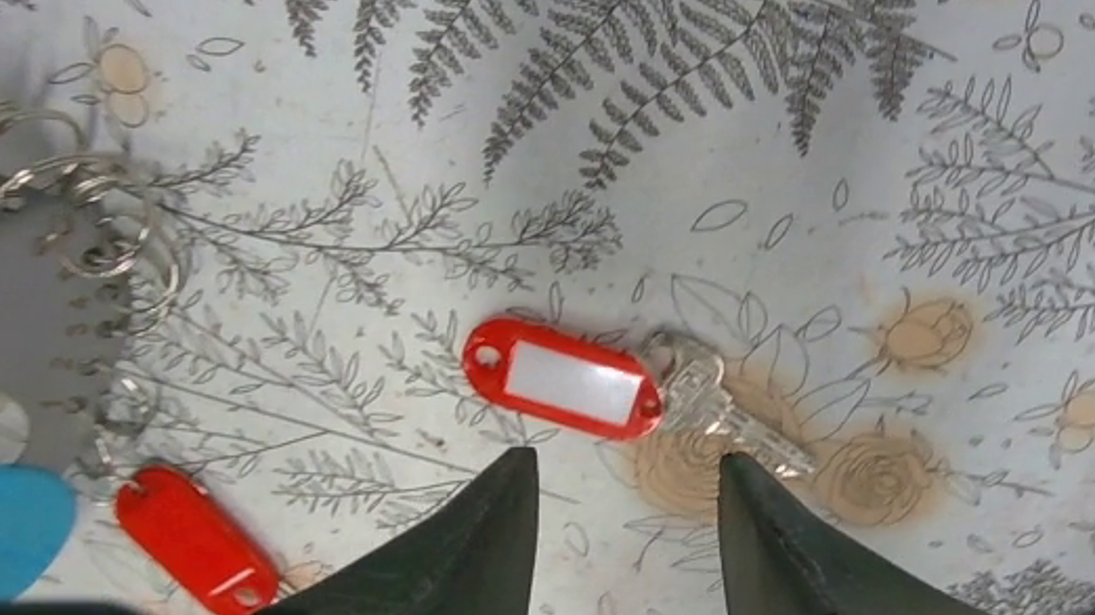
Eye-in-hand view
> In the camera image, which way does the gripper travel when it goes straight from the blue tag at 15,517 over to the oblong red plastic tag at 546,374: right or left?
Right
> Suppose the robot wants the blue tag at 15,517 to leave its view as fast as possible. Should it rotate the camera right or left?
Right
